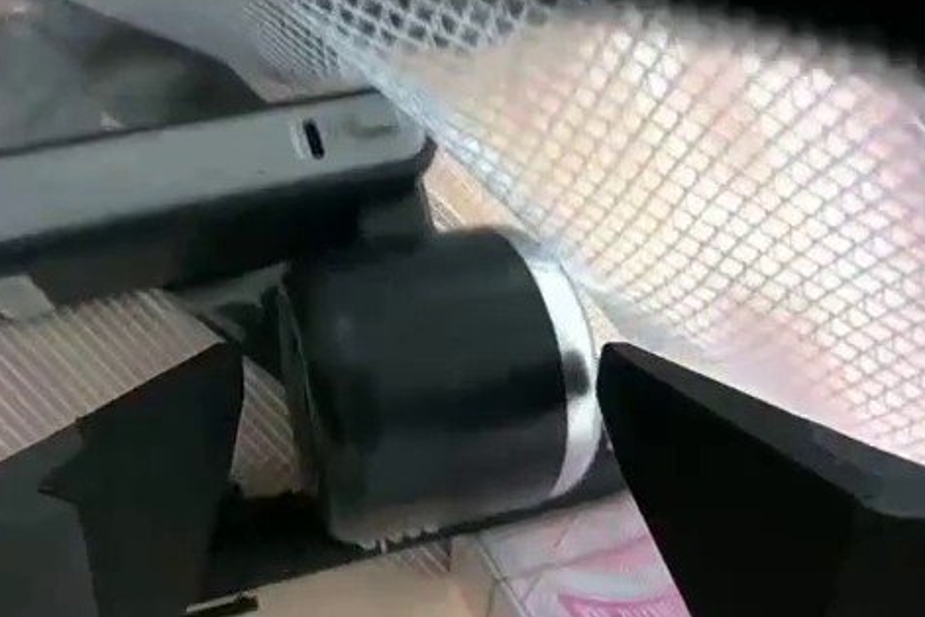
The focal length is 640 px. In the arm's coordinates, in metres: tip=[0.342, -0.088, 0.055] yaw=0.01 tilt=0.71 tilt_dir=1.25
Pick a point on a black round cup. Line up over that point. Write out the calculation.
Black round cup: at (423, 401)
Going straight down, the gripper lands at: (441, 373)
Offset right in the image ≈ -0.005 m
Offset up in the image ≈ -0.006 m
Image right, in the arm's axes = (cos(yaw), sin(yaw)) = (cos(0.01), sin(0.01)) = (1.000, 0.010)
Image up, in the arm's axes = (-sin(yaw), cos(yaw)) = (-0.010, 1.000)
Move = offset right · image right + offset up · image up = -0.005 · (1.000, 0.010) + (-0.006) · (-0.010, 1.000) = (-0.005, -0.006) m
Target = tip + move = (0.342, -0.088) + (-0.005, -0.006) = (0.337, -0.094) m
Length of the move = √((-0.005)² + (-0.006)²) = 0.008 m
Lined up to begin with (within 0.02 m)? 0.008 < 0.02, so yes
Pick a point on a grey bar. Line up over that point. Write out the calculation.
Grey bar: at (148, 177)
Going straight down, the gripper lands at: (441, 373)
Offset right in the image ≈ -0.051 m
Offset up in the image ≈ 0.030 m
Image right, in the arm's axes = (cos(yaw), sin(yaw)) = (cos(0.01), sin(0.01)) = (1.000, 0.010)
Image up, in the arm's axes = (-sin(yaw), cos(yaw)) = (-0.010, 1.000)
Move = offset right · image right + offset up · image up = -0.051 · (1.000, 0.010) + 0.030 · (-0.010, 1.000) = (-0.051, 0.029) m
Target = tip + move = (0.342, -0.088) + (-0.051, 0.029) = (0.291, -0.059) m
Length of the move = √((-0.051)² + 0.029²) = 0.059 m
Lined up to begin with (within 0.02 m)? 0.059 ≥ 0.02, so no
